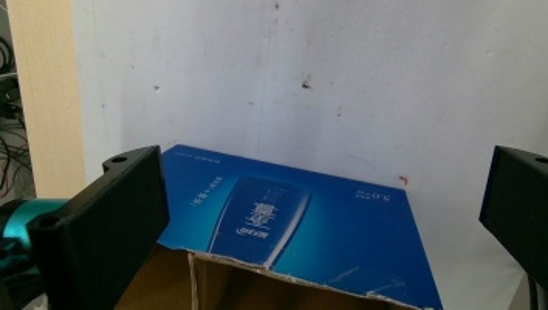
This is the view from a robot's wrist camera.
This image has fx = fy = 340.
### point (116, 59) further from lens than the box at (307, 220)
[1] Yes [2] No
1

### Of the two, point (5, 16) and point (418, 154), which is closest to the camera?
[1] point (418, 154) [2] point (5, 16)
1

### I need to know: is point (458, 107) over 0.6 metres from the camera?
[1] Yes [2] No
2

### Is point (437, 202) less than 0.7 metres away from where the picture was taken?
[1] Yes [2] No
1

### distance camera point (302, 28)
[1] 0.304 metres [2] 0.145 metres
1

### Could you estimate how far point (342, 79) is from the camera?
[1] 0.180 metres [2] 0.311 metres
2

